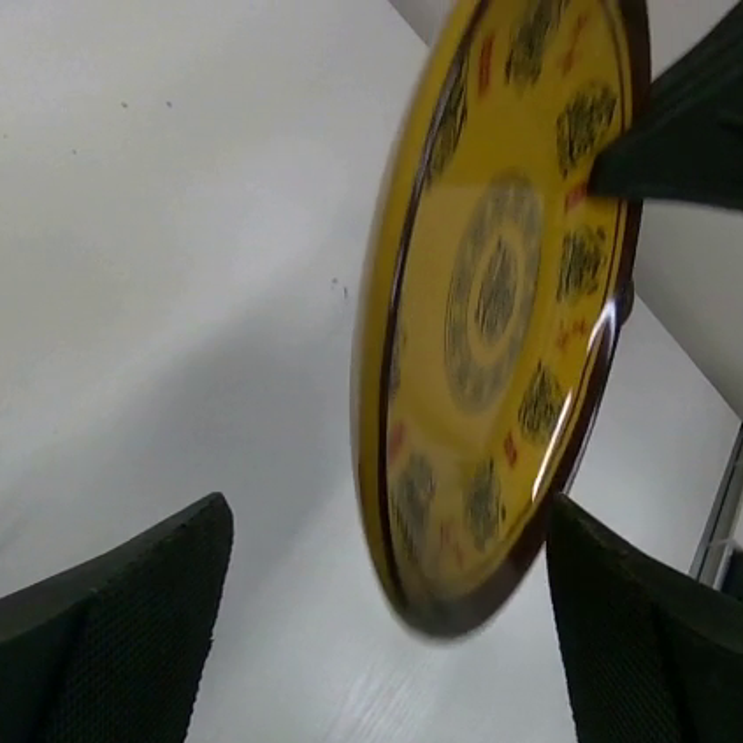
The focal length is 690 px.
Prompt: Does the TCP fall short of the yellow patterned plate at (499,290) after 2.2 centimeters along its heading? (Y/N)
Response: Y

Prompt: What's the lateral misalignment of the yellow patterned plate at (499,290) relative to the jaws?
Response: Roughly 2.7 centimeters right.

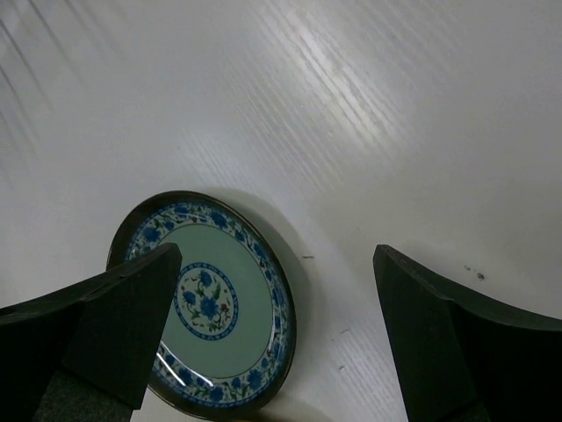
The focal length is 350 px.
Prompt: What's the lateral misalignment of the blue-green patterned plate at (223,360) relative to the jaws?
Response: Roughly 3.8 centimeters left.

